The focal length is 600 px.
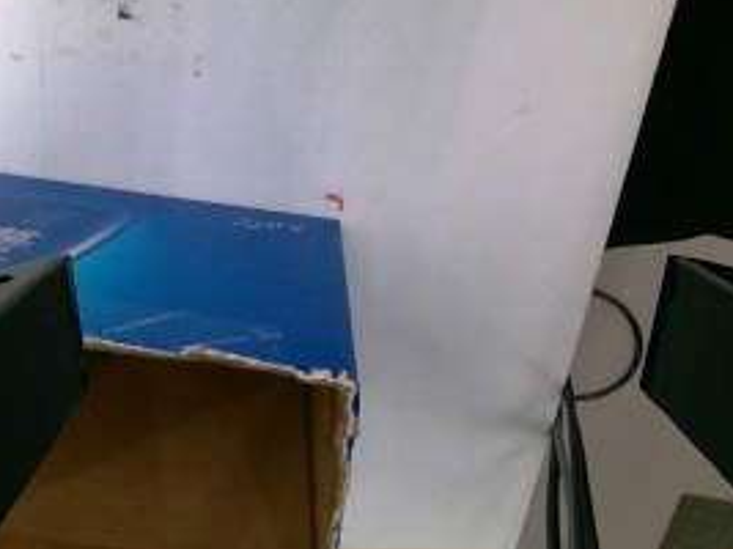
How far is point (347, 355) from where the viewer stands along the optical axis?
0.555 ft

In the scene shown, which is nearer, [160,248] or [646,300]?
[160,248]

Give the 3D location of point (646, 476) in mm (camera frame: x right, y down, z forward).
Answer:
(527, 383, 1188)

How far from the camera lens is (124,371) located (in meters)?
0.31

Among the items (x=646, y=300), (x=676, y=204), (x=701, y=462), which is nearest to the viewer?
(x=676, y=204)

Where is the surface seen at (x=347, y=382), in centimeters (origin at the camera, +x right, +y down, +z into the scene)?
(-0.6, 2.9, 15.8)

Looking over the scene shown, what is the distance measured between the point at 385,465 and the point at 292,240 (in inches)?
6.73

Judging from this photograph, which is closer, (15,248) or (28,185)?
(15,248)

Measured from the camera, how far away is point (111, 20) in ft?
0.88

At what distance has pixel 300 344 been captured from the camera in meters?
0.17

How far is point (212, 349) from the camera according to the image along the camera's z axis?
155mm

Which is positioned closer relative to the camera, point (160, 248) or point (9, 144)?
point (160, 248)

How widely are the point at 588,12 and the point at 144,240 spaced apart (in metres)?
0.23

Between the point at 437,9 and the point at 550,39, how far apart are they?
0.06m

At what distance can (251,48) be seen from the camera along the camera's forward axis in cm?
27.9

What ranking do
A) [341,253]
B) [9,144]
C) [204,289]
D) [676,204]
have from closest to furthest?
[204,289] → [341,253] → [9,144] → [676,204]

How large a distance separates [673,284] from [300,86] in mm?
225

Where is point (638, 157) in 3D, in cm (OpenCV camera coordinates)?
(17.6, -7.7, 40.6)

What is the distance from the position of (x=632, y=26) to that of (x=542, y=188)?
0.279 ft

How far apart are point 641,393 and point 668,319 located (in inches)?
44.30

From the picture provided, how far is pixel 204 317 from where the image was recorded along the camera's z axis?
0.17 metres

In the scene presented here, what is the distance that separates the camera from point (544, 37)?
0.950ft

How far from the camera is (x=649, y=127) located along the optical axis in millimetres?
398
